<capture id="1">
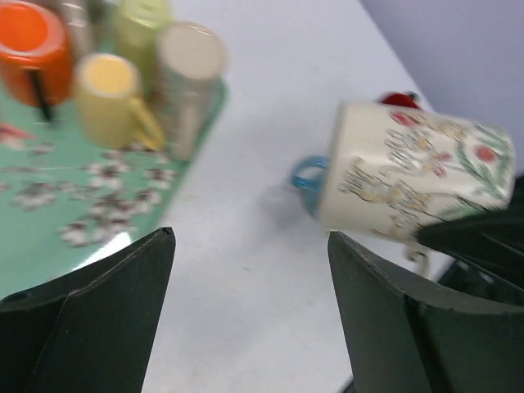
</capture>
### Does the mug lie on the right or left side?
left

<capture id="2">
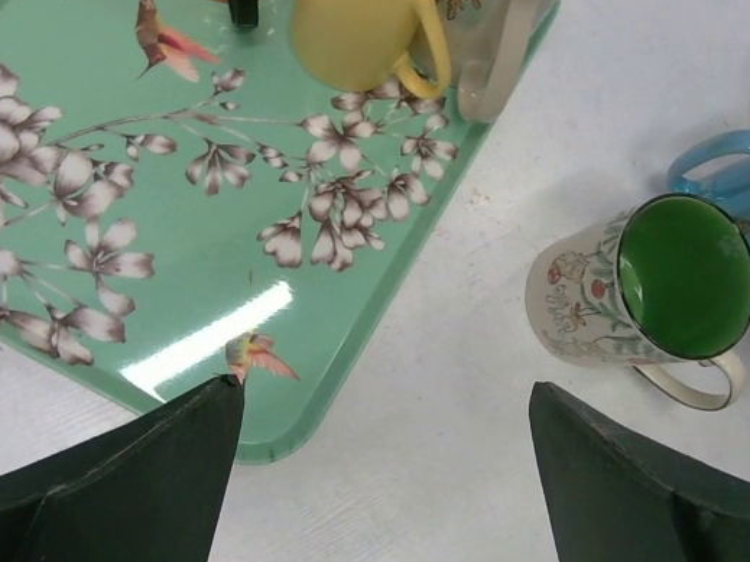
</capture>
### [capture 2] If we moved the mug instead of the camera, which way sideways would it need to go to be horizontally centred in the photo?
left

